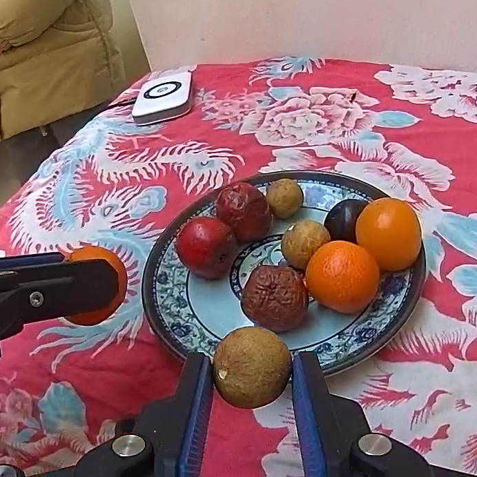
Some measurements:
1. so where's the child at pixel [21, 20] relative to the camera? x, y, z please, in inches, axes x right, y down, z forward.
(-16.7, -16.8, 23.5)
